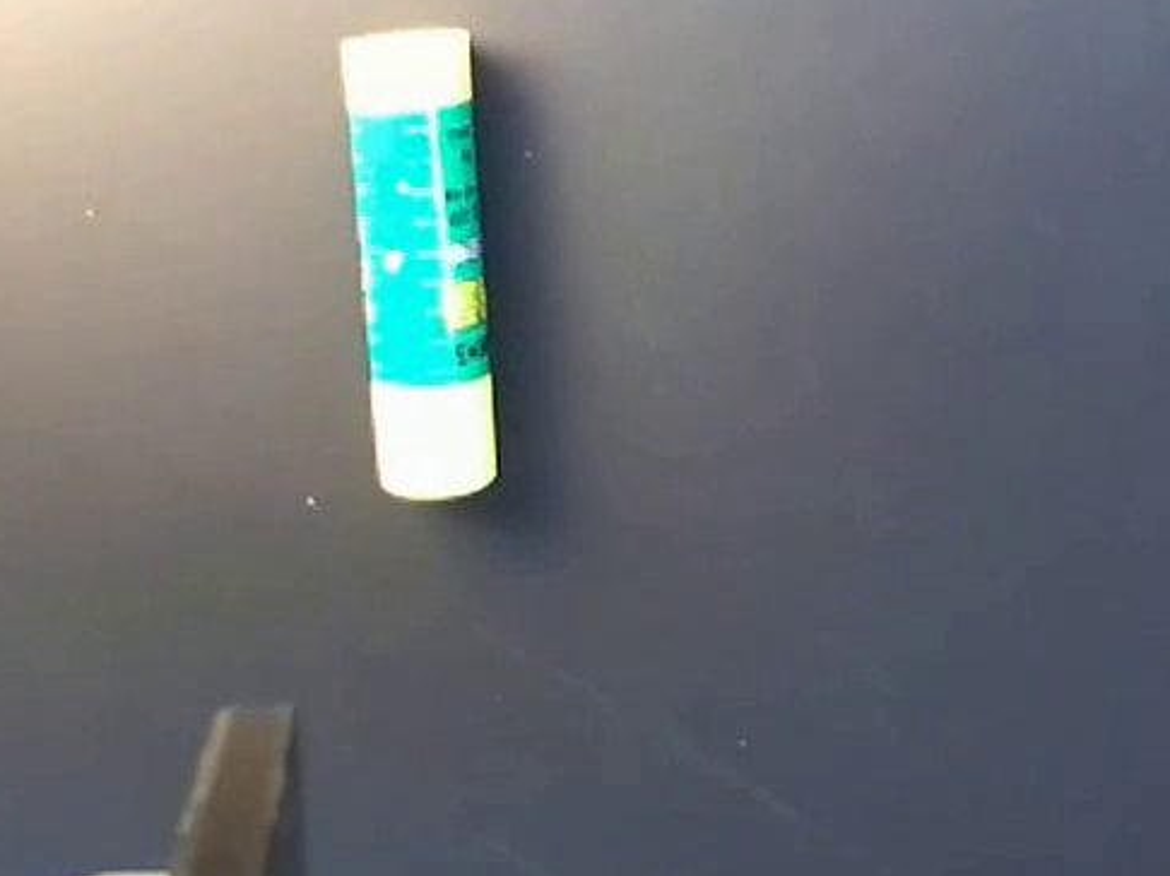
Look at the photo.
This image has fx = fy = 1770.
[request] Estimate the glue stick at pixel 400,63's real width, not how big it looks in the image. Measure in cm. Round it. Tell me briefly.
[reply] The true width of the glue stick at pixel 400,63 is 3 cm.
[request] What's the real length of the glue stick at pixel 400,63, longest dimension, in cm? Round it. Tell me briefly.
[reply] The real-world length of the glue stick at pixel 400,63 comes to approximately 12 cm.
